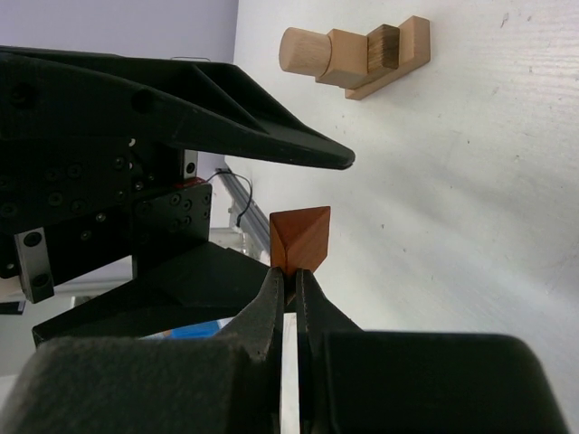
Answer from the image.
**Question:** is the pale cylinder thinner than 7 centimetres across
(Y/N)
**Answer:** Y.

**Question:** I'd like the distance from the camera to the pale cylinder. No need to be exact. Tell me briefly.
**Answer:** 24 centimetres from the camera.

